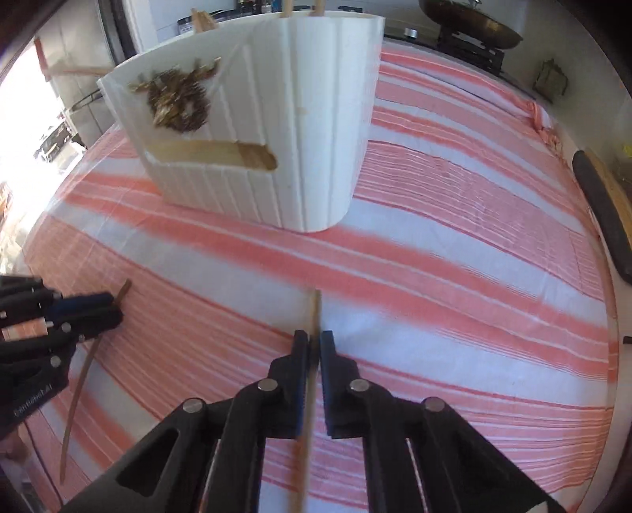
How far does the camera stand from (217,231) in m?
0.156

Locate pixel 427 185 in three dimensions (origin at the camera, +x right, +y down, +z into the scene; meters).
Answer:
(0.093, -0.070, 0.170)

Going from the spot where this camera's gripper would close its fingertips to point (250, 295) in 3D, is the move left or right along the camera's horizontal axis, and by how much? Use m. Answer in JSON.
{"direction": "left", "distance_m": 0.036}

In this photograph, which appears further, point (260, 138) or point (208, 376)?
point (208, 376)

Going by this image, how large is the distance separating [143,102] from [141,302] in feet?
0.409

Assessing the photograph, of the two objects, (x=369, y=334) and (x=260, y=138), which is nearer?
(x=260, y=138)

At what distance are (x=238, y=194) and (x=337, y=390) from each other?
11.7 centimetres

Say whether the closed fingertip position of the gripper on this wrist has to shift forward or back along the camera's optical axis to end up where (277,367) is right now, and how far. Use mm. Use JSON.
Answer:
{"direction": "back", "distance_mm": 38}

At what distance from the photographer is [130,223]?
0.164 meters

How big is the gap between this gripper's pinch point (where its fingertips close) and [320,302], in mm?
21

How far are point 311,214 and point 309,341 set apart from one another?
7.0cm

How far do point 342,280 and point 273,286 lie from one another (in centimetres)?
3.9

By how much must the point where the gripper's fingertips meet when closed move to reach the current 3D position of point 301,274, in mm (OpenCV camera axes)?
(-7, -35, 11)

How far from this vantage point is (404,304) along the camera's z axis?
131mm

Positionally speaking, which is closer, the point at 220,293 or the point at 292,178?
the point at 292,178

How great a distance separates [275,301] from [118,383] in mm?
125

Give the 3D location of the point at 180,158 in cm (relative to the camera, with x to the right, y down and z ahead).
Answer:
(-7.8, -6.8, 11.8)

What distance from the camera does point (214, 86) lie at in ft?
0.229

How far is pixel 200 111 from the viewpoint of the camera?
82 millimetres

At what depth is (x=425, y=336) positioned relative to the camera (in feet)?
0.402

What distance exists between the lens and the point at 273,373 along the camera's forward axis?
8.7 centimetres

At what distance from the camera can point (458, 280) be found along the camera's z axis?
0.136 m

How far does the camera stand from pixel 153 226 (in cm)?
16.1

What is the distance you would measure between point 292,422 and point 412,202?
160 mm

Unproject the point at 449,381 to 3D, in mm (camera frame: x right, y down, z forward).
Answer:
(77, 61, 110)
